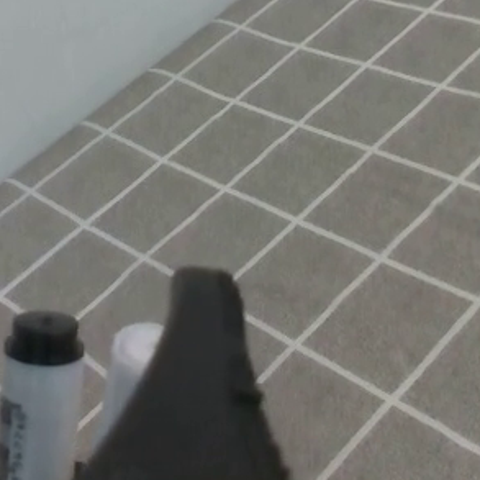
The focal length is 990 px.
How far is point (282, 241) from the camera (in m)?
0.38
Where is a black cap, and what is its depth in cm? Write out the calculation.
Position in the image: (43, 338)
Endpoints: (9, 338), (77, 338)
Apparent span = 77 − 9 = 68 px
Actual span ≈ 1.3 cm
Depth = focal length × actual span ÷ apparent span = 990 × 1.3 ÷ 68 = 18.9 cm
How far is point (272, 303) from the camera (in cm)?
35.4
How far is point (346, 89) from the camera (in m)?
0.44
